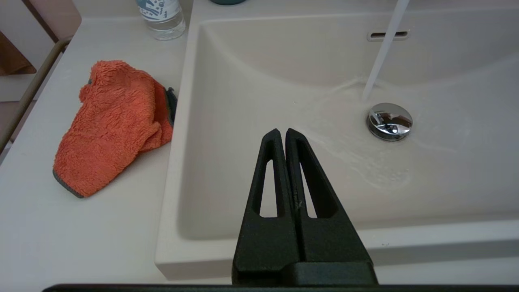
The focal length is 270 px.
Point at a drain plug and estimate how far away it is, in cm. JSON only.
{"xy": [390, 121], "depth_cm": 42.1}
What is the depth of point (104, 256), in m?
0.265
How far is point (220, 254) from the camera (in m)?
0.210
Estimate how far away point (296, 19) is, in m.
0.398
